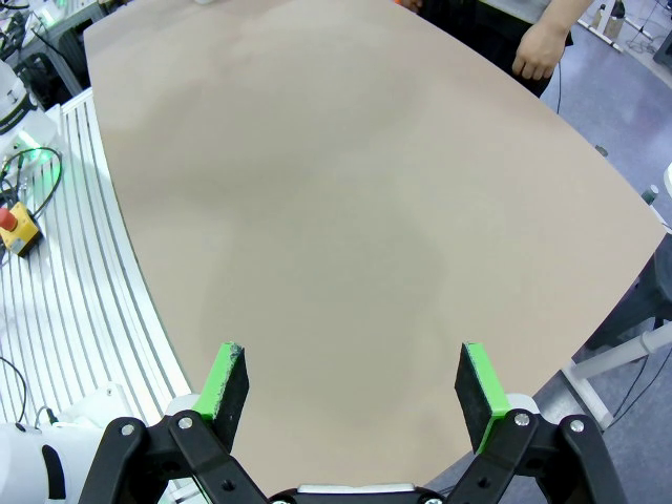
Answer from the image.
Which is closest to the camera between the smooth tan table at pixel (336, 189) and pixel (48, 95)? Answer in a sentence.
Of the smooth tan table at pixel (336, 189) and pixel (48, 95), the lower depth value goes to the smooth tan table at pixel (336, 189).
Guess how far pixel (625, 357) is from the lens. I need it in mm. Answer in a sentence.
In camera coordinates, pixel (625, 357) has a depth of 812mm.
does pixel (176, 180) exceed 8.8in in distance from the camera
yep
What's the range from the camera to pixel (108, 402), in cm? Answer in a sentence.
From the lens, pixel (108, 402) is about 45.1cm away.
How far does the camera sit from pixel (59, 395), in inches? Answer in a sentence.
From the lens, pixel (59, 395) is about 18.5in away.
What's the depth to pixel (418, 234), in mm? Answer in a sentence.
The distance between the lens and pixel (418, 234) is 397mm.
